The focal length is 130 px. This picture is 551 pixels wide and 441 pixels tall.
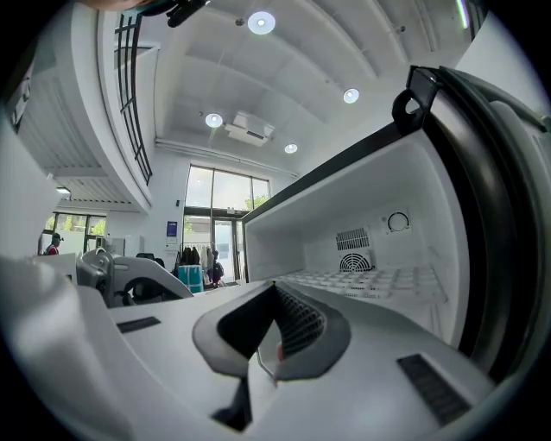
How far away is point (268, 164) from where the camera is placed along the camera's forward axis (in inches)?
197.98

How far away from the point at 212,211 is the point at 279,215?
13.860 feet

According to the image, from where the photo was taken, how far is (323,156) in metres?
4.47

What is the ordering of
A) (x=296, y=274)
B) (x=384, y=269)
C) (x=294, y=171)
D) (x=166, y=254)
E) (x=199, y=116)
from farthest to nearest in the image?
(x=294, y=171)
(x=199, y=116)
(x=166, y=254)
(x=296, y=274)
(x=384, y=269)

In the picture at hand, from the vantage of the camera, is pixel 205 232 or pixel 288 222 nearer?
pixel 288 222

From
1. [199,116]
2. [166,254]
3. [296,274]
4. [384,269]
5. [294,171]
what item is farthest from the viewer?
[294,171]

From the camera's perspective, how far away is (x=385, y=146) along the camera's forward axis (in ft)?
0.30

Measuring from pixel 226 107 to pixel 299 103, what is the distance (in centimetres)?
233.2

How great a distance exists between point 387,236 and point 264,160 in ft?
17.82

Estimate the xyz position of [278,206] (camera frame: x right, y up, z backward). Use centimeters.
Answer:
(0.5, 2.4, -22.9)

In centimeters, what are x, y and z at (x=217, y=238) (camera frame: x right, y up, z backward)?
(-185.0, -57.9, -392.3)

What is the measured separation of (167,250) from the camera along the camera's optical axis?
2906 mm

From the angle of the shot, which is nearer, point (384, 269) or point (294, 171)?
point (384, 269)

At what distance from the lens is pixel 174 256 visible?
9.797 ft

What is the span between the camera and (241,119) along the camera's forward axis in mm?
3269

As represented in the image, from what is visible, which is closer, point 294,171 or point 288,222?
point 288,222

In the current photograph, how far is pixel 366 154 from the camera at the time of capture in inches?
4.23

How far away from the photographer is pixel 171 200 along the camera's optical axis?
3220 millimetres

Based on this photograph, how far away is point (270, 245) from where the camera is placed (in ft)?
1.22

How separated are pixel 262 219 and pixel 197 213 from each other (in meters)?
4.18

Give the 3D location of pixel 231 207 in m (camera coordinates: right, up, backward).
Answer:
(-1.499, 0.444, -4.340)

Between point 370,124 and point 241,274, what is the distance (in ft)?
20.81

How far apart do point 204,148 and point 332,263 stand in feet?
15.93
